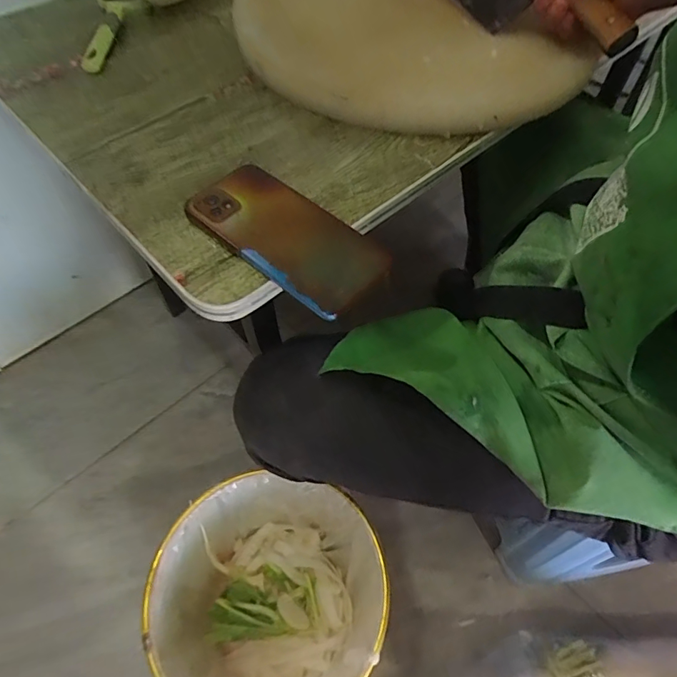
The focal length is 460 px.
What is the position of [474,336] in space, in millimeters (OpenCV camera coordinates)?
(129, -2, 434)

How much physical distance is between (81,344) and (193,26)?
2.069ft

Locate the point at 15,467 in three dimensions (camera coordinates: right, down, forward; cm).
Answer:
(-54.9, 22.0, 78.7)

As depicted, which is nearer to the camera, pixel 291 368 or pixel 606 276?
pixel 606 276

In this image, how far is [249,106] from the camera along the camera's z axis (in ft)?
1.529

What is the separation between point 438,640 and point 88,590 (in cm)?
52.0

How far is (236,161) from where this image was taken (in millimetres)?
422

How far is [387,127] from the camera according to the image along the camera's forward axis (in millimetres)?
447

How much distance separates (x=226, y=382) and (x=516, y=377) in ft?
2.018

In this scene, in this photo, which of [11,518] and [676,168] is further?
[11,518]

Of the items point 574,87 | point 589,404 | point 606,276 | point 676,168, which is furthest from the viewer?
point 574,87

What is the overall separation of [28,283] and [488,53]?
2.603 ft

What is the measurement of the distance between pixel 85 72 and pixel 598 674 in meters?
0.933

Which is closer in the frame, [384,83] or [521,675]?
[384,83]

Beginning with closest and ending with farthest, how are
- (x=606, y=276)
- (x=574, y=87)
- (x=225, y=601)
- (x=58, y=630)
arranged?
(x=606, y=276), (x=574, y=87), (x=225, y=601), (x=58, y=630)

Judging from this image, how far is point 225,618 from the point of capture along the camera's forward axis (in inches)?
20.33

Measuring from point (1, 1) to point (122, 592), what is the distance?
86.5 cm

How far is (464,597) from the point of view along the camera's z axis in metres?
0.675

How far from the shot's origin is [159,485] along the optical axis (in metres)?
0.753

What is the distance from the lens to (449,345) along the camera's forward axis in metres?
0.420

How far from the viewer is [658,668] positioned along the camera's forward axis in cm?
55.7

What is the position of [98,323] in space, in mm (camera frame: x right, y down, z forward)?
(-489, -31, 946)

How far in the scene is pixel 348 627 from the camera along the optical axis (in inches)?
22.25
